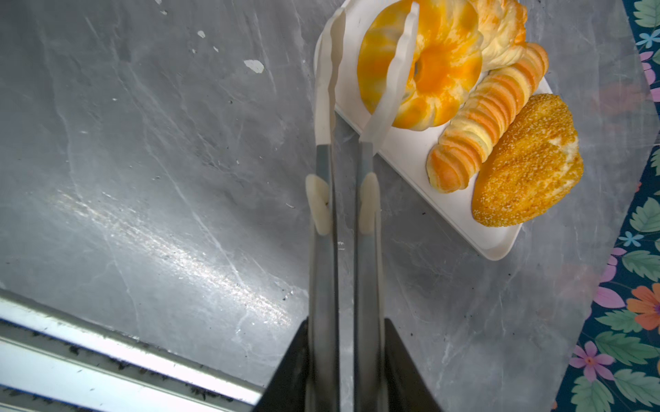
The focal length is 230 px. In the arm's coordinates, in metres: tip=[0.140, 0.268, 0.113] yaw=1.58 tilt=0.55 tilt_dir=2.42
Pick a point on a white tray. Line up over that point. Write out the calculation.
White tray: at (406, 146)
Going straight down, the gripper lands at: (293, 254)
Error right in the picture ~ 0.112 m
Error up in the picture ~ 0.089 m
Picture right, in the arm's axes = (cos(yaw), sin(yaw)) = (cos(1.58), sin(1.58)) = (-0.009, 1.000)
Picture up, in the arm's axes = (-sin(yaw), cos(yaw)) = (-1.000, -0.009)
Move = error right * picture right + error up * picture up = 0.112 * (-0.009, 1.000) + 0.089 * (-1.000, -0.009) = (-0.090, 0.111) m
Goal = tip + move = (0.140, 0.268) + (-0.090, 0.111) = (0.050, 0.379) m
Distance to move = sqrt((-0.090)**2 + 0.111**2) = 0.143 m
Lined up to begin with (within 0.02 m)? 0.143 >= 0.02, so no
